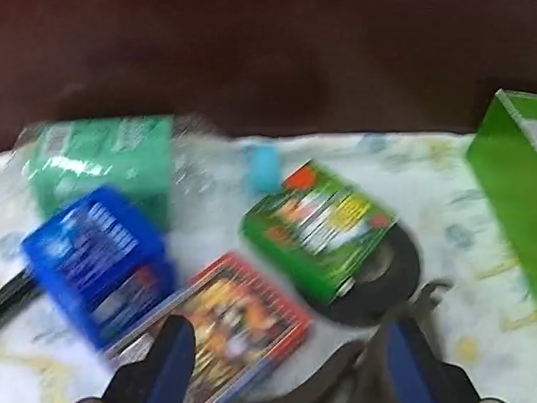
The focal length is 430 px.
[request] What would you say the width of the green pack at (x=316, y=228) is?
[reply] 5.9 cm
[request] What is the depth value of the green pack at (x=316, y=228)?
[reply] 21.0 cm
